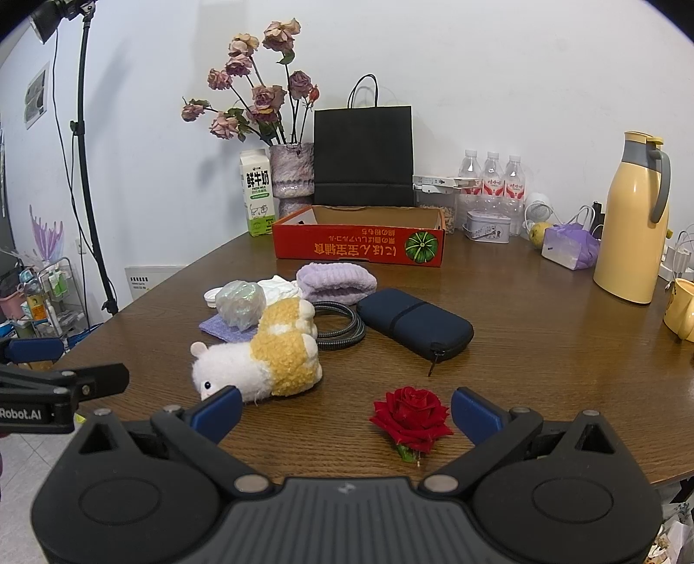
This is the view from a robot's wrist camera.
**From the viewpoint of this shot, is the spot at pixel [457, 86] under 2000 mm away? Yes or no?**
Yes

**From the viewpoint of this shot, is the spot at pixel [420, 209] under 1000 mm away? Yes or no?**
Yes

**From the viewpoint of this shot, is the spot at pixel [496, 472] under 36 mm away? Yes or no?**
No

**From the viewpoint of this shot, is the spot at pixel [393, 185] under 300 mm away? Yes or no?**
No

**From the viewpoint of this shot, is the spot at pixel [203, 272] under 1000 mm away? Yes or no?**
Yes

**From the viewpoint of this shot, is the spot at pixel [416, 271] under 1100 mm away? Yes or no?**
Yes

